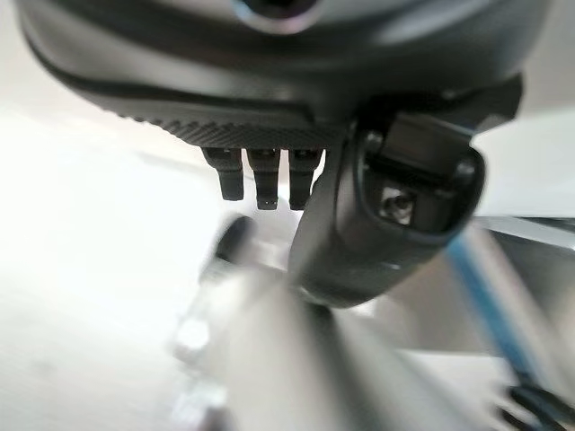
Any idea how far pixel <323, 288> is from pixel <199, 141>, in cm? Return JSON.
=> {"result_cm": 6.0}
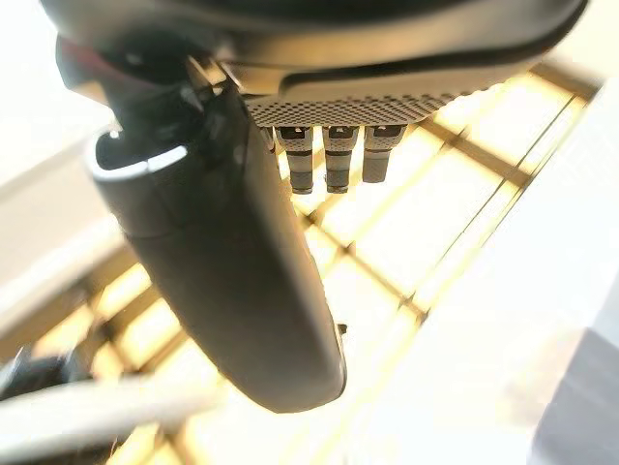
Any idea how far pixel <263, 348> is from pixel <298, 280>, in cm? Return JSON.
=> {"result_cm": 2.1}
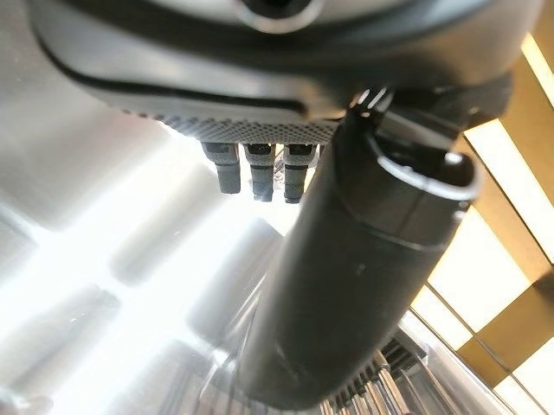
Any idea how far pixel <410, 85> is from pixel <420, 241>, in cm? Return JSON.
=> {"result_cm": 3.0}
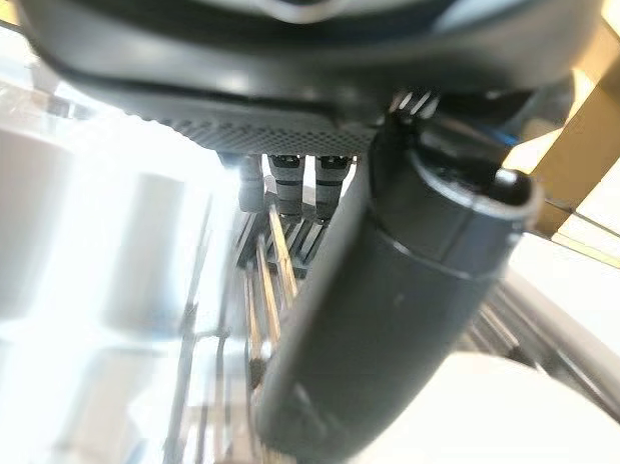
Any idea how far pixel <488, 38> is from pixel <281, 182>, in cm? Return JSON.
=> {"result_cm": 11.1}
